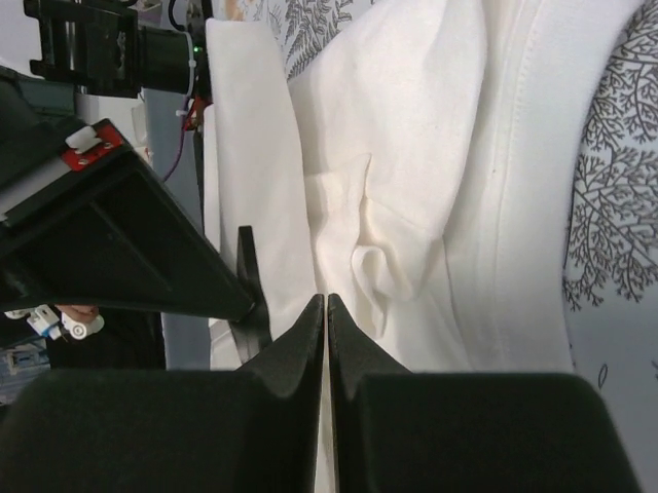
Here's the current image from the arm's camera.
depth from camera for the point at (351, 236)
around 6.9 inches
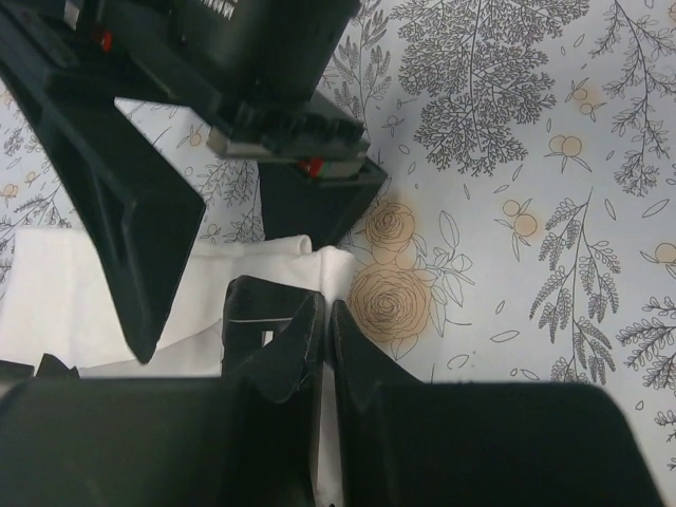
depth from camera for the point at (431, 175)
around 8.7 inches
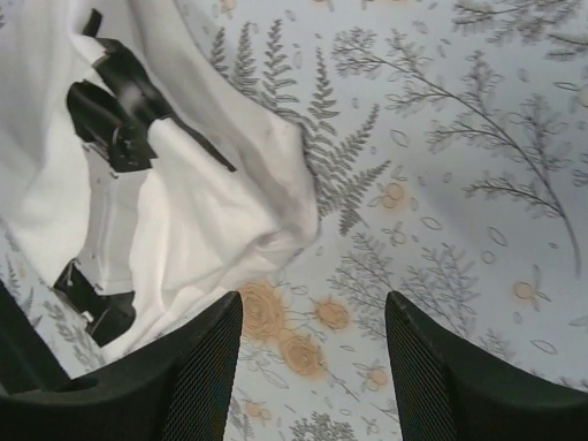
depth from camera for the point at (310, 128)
around 9.8 inches
